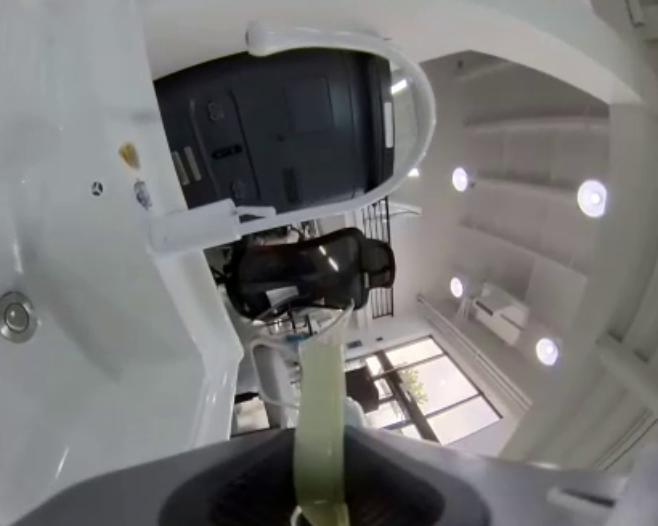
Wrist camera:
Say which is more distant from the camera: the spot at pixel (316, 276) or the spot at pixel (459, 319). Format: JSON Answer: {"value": "spot at pixel (459, 319)"}
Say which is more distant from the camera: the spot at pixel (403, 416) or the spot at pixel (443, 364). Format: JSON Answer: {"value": "spot at pixel (443, 364)"}
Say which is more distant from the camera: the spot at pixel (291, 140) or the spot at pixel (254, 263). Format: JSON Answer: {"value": "spot at pixel (254, 263)"}
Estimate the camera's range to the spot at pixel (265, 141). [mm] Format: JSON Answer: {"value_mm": 651}
